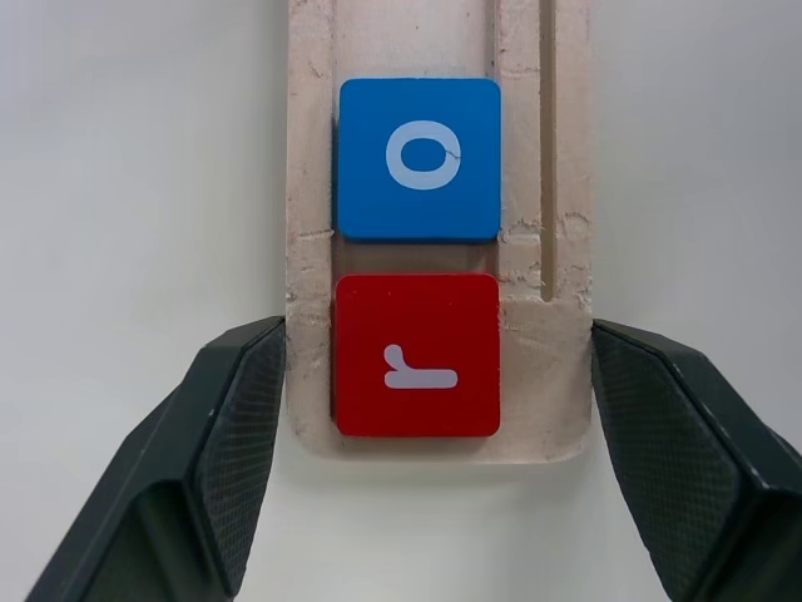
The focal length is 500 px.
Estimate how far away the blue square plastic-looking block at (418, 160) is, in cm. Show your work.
Actual size ≈ 3.2 cm
Opposite edges: (337, 160), (500, 160)
Apparent size = 500 - 337 = 163 px
Distance = focal length * actual size / apparent size = 500 * 3.2 / 163 = 9.8 cm
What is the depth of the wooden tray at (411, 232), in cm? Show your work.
Actual size ≈ 6.1 cm
Opposite edges: (287, 232), (589, 232)
Apparent size = 589 - 287 = 302 px
Distance = focal length * actual size / apparent size = 500 * 6.1 / 302 = 10.1 cm
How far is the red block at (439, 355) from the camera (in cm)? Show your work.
Actual size ≈ 3.1 cm
Opposite edges: (335, 355), (499, 355)
Apparent size = 499 - 335 = 164 px
Distance = focal length * actual size / apparent size = 500 * 3.1 / 164 = 9.5 cm
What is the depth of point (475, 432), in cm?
9.4
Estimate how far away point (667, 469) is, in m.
0.071
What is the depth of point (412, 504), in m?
0.113
